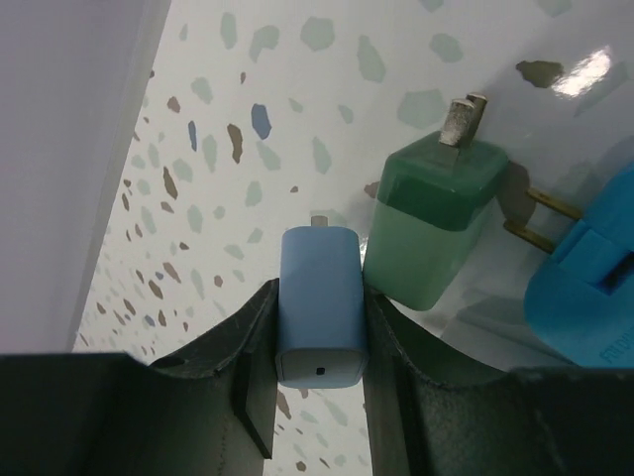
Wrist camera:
- Estimate the distance from the camera to the green plug located at (433, 223). Answer in a sentence.
- I'd say 0.105m.
- How far from the camera would you say the light-blue plug located at (319, 302) is? Tell me briefly.
- About 0.124m from the camera.
- So how far away from us is the point at (198, 38) in this picture? Answer in a sentence.
- It's 0.183m away.
- How much distance separates the camera from the point at (321, 202)? Answer in a sentence.
- The point at (321, 202) sits about 0.177m away.
- Compute the depth of the point at (151, 320) in camera coordinates. Tell me briefly.
- Maybe 0.346m.
- The point at (548, 325): more than 0.23m from the lens or not? Yes or no?
- No.
- Order the point at (614, 56) and the point at (231, 432) by distance to the camera: which is closest? Answer in a sentence.
- That would be the point at (231, 432).
- What distance is the point at (612, 149) from the camera at? Answer in a sentence.
- It's about 0.107m away.
